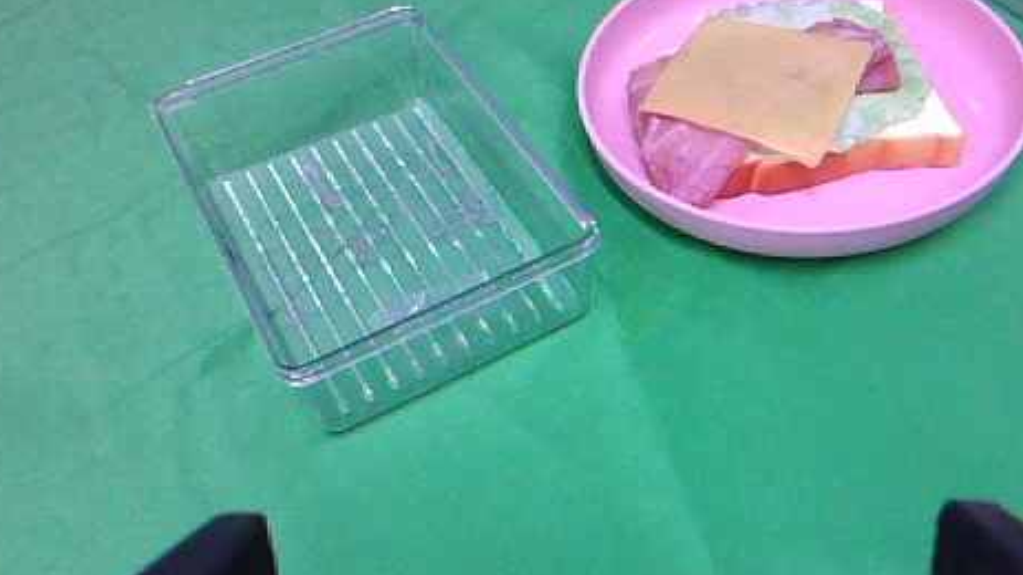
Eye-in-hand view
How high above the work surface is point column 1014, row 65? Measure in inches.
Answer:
1.1
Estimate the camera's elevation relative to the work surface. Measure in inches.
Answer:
14.0
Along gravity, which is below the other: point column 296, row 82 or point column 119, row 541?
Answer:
point column 119, row 541
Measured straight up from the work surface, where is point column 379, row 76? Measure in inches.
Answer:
0.8
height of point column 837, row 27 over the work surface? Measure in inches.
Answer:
1.2
